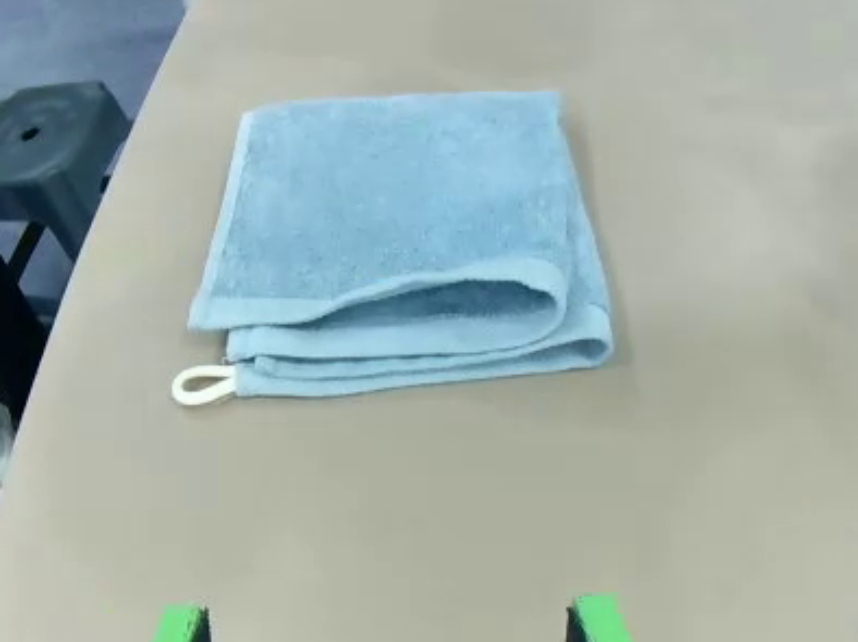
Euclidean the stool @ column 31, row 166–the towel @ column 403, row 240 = 102cm
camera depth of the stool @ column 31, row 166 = 116cm
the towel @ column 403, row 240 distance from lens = 39cm
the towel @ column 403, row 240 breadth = 20cm
